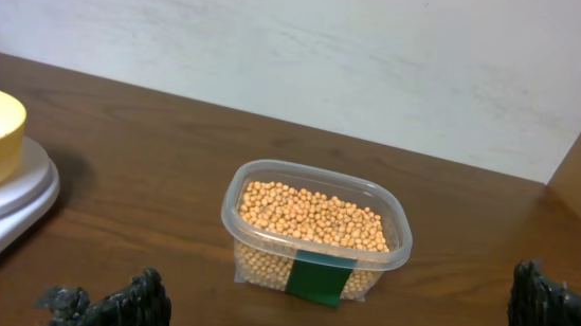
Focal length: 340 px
Suppose the right side of the image were blacked out. Would the part of the white scale at 29,189 be hidden?
A) no B) yes
=> A
From the wrist camera's view, on which side of the gripper, right or left, could another object sit while sharing the yellow scoop at 12,114's side?
A) left B) right
=> A
To come at the yellow scoop at 12,114 from its side facing away from the gripper, should you approach it from its left or right, in the camera's view?
A) right B) left
=> B
Would a gripper entering from the left border of the photo reach the white scale at 29,189 sooner than one entering from the right border?
A) yes B) no
=> A
